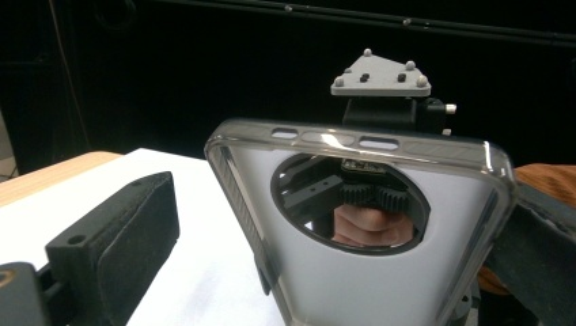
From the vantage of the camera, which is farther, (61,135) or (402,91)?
(61,135)

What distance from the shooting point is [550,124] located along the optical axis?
1.09 meters

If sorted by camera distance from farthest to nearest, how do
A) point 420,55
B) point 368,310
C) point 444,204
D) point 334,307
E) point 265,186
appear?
1. point 420,55
2. point 334,307
3. point 368,310
4. point 265,186
5. point 444,204

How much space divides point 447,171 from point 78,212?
0.41 m

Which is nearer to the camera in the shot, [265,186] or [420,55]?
[265,186]

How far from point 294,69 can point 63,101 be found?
0.96m

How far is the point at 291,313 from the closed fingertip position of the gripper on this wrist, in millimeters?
113

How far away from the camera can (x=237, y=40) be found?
1185mm

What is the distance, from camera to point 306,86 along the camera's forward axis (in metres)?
1.19

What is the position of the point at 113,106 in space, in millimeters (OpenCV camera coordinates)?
(-839, -271, 1406)

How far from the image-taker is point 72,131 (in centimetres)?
127.7

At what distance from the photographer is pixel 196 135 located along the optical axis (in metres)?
1.37

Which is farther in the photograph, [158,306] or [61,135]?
[61,135]

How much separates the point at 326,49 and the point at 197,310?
106.7 centimetres

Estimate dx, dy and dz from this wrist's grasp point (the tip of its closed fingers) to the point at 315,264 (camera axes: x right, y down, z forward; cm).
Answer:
(0.1, 3.2, 0.2)

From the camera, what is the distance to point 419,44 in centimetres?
106.3

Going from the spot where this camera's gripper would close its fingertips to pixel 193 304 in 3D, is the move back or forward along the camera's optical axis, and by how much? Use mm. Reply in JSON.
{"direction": "forward", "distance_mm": 133}

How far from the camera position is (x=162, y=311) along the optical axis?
0.776 ft

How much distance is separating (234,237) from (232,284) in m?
0.07

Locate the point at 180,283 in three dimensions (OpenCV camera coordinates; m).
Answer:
(-0.099, 0.110, 0.268)

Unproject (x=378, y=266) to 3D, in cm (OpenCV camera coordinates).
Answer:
(2.9, 3.3, 9.5)

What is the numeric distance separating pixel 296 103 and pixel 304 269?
113.9 cm

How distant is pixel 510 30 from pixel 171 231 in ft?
4.27

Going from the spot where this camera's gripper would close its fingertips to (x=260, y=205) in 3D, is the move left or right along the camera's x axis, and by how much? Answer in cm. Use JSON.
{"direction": "left", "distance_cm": 1.8}

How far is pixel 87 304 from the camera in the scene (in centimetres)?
6.8

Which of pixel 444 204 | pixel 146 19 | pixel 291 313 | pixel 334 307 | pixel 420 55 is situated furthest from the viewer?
pixel 146 19

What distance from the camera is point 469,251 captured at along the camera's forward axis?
7.0cm
